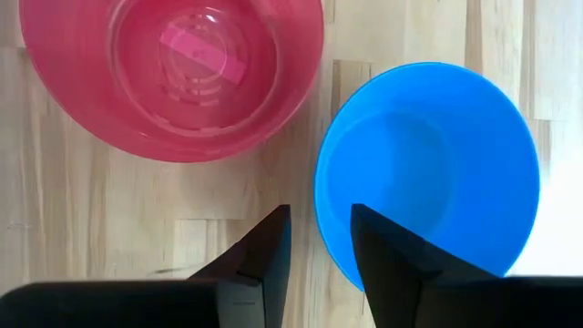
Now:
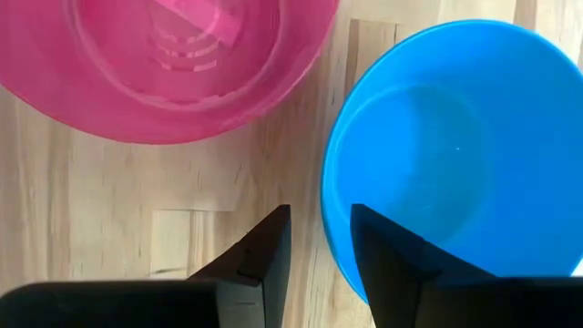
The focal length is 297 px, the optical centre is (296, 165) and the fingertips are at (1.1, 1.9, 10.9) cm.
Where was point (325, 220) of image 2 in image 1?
[318, 223]
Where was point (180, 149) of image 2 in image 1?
[197, 169]
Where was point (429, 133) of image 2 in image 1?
[403, 150]
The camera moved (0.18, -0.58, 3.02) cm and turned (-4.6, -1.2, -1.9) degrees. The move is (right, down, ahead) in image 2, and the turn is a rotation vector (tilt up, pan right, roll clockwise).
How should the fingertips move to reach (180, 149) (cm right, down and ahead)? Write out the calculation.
In image 1: (197, 169)
Lens distortion: small
Corrected for the turn = (197, 169) rotated by (4.6, 1.2, 1.9) degrees = (204, 142)
Disparity in x = 204 − 180 = 24 px
Pixels from centre = 204 − 296 = -92 px
Depth = (focal length × move right − pixels from centre × move ahead) ÷ disparity = (297 × 0.18 − (-92) × 3.02) ÷ 24 = (53.46 − (-277.84)) ÷ 24 = 331.3 ÷ 24 = 13.8 cm
Right of the camera = (x − centre x) × depth ÷ focal length = (180 − 296) × 13.8 ÷ 297 = -5.4 cm
Down from the camera = (y − centre y) × depth ÷ focal length = (149 − 165) × 13.8 ÷ 297 = -0.7 cm
Offset = (right, down, depth) − fingertips = (-5.4, -0.7, 13.8) − (1.1, 1.9, 10.9) = (-6.5, -2.6, 2.9) cm
Between the fingers? no
